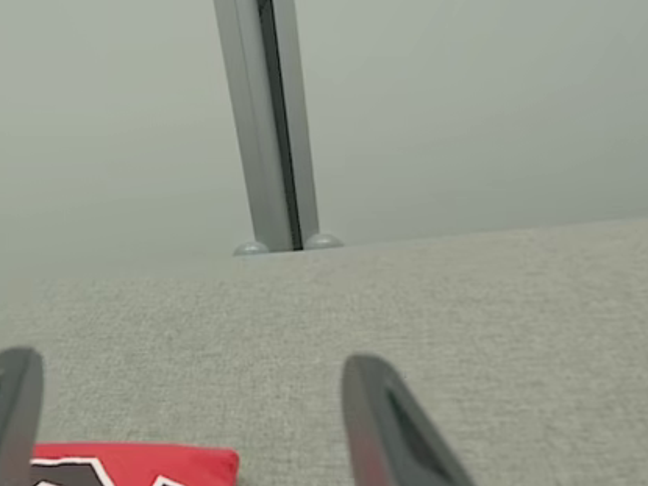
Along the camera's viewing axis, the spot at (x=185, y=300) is 40 centimetres out.
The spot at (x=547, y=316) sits 35 centimetres from the camera.
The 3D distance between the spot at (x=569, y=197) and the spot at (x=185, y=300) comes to 43 centimetres.
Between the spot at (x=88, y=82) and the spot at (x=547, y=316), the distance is 50 centimetres.
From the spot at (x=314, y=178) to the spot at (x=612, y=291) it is 39 centimetres.
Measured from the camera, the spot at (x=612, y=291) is 36 centimetres away.
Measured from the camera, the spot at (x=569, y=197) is 72 centimetres away.
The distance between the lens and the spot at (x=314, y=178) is 72 centimetres.
